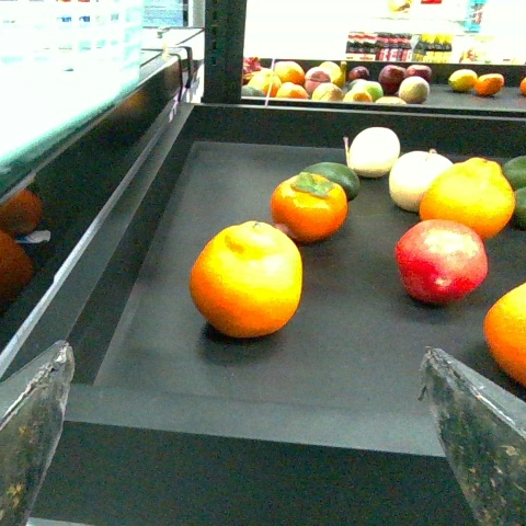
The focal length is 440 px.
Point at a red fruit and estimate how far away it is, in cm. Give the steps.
Position in the image: (441, 260)
Edge pixels: (431, 221), (453, 300)
Span in the image = sqrt((453 - 431)^2 + (300 - 221)^2) = 82 px
Actual span ≈ 7.8 cm
Distance from the camera = focal length * actual span / span in the image = 440 * 7.8 / 82 = 41.9 cm
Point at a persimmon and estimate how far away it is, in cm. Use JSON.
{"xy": [307, 207], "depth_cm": 49.4}
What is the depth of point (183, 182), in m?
0.690
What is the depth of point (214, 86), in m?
0.897
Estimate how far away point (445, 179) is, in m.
0.520
